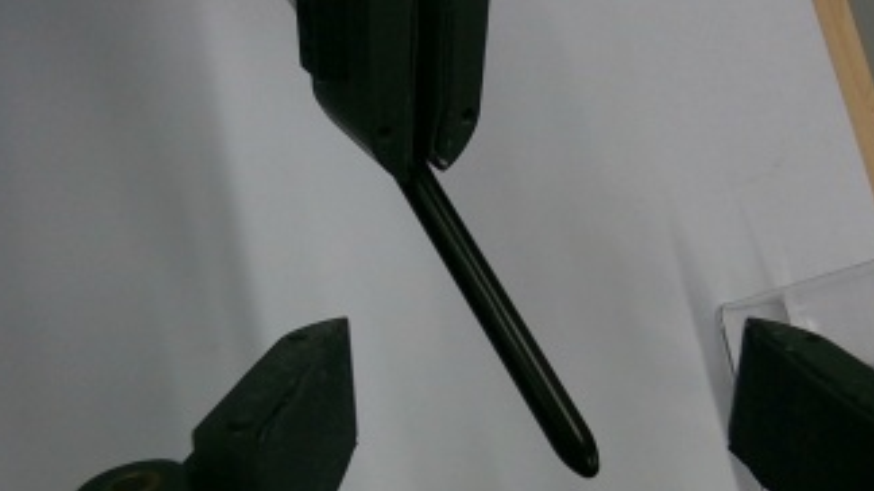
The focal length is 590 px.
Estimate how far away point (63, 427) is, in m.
0.172
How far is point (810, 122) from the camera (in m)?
0.392
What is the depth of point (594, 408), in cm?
26.2
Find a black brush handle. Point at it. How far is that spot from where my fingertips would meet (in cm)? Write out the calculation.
Where the fingertips would meet: pixel (538, 354), depth ≈ 11.2 cm
Black brush handle: pixel (524, 357), depth ≈ 10.6 cm
Forward = object depth - fingertip depth = 10.6 - 11.2 = -0.6 cm
Right of the fingertips ≈ -0.3 cm
Down from the fingertips ≈ 0.0 cm
Straight-line distance = √(forward² + right² + down²) = √((-0.6)² + (-0.3)² + 0.0²) = 0.7 cm
